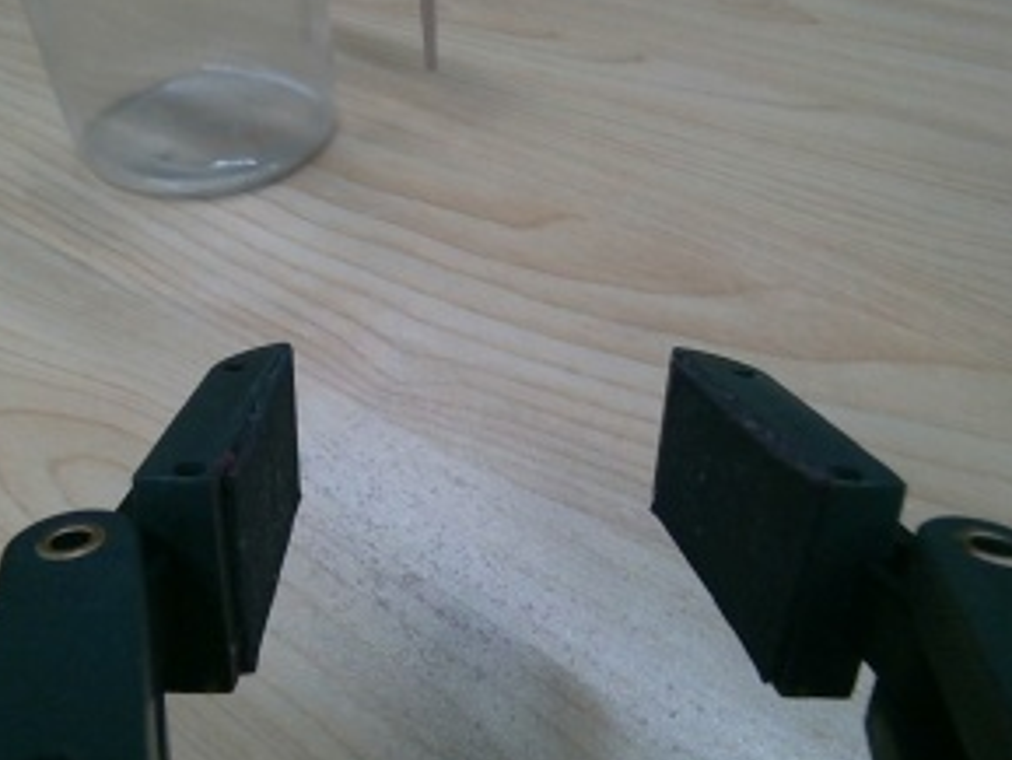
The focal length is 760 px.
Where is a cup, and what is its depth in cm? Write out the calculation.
Pixel: (183, 40)
Opposite edges: (50, 77), (330, 77)
Apparent size = 330 - 50 = 280 px
Real size ~ 7.1 cm
Distance from the camera = focal length * real size / apparent size = 760 * 7.1 / 280 = 19.3 cm
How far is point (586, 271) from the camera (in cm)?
19.0
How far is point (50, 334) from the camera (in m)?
0.18
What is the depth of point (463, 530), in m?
0.14
